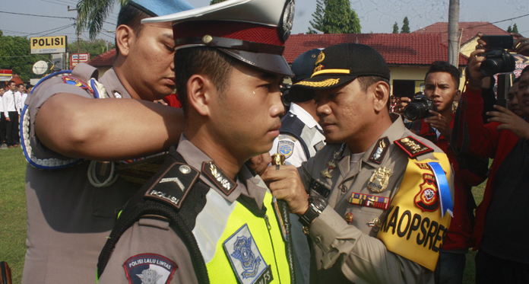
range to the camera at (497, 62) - 1450 millimeters.
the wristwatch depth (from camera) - 1058 millimeters.
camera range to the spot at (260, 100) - 826 millimeters.
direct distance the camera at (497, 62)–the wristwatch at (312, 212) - 806 millimeters.
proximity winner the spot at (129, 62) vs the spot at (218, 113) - The spot at (218, 113).
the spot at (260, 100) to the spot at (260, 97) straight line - 5 millimeters.
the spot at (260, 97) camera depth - 827 millimeters.
